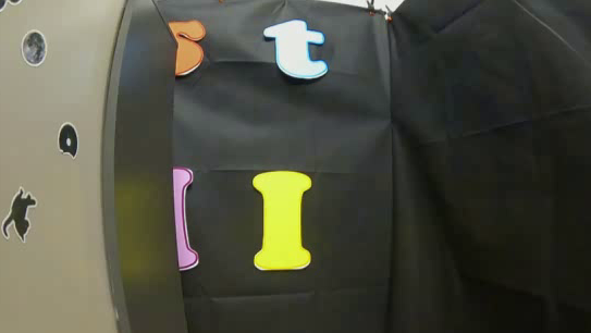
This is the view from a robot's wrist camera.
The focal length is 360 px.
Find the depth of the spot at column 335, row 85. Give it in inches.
41.1 inches.
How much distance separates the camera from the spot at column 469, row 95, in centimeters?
73.7 centimeters.
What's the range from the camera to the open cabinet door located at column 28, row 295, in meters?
0.216 meters.
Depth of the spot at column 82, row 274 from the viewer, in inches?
12.4 inches.
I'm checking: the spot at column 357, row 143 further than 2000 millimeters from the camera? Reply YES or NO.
NO.
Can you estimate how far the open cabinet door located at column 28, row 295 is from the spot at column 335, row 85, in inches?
38.7 inches.
